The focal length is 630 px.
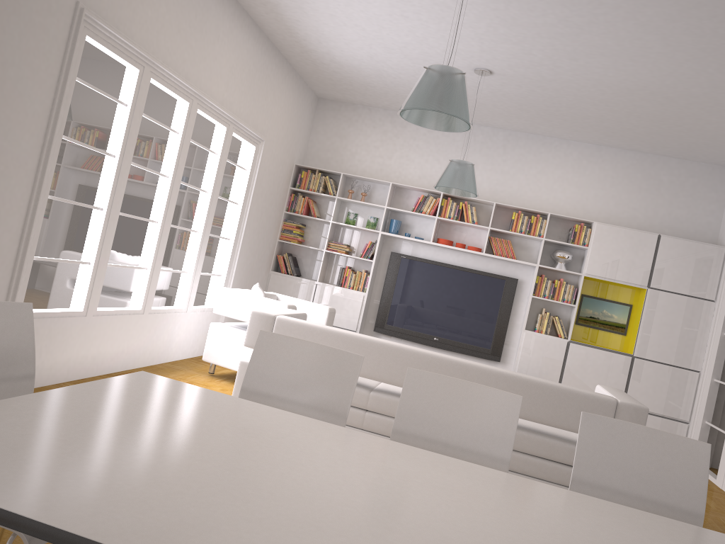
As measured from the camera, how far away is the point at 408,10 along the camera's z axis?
5276 millimetres

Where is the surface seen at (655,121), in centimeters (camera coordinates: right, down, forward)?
(310, -145, 663)

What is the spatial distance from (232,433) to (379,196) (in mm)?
6716

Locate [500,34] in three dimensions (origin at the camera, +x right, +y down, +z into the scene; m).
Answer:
(1.18, -1.91, 5.34)

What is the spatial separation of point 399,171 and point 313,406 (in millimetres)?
6157

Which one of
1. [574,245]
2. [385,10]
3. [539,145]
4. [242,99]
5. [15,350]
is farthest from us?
[539,145]

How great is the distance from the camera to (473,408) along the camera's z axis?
2.53 m

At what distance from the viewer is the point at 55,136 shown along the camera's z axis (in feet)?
12.9

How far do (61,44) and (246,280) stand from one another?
407cm

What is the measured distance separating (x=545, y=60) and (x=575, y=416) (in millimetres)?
3325

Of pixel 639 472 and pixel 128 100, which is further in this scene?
pixel 128 100

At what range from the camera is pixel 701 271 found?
729 centimetres

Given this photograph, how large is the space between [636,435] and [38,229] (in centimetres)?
362

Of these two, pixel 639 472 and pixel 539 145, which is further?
pixel 539 145

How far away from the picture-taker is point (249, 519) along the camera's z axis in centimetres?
129

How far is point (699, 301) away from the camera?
7.27 meters

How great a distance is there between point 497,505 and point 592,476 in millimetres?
825

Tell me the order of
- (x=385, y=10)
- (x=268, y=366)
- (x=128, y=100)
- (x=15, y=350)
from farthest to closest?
(x=385, y=10) → (x=128, y=100) → (x=268, y=366) → (x=15, y=350)

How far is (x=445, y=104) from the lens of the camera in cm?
358

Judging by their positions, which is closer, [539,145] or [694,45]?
[694,45]

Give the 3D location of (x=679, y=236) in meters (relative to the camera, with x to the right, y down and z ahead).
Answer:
(3.90, -0.27, 7.72)

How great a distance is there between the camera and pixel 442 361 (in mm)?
4039

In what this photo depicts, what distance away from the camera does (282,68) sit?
7.29 m
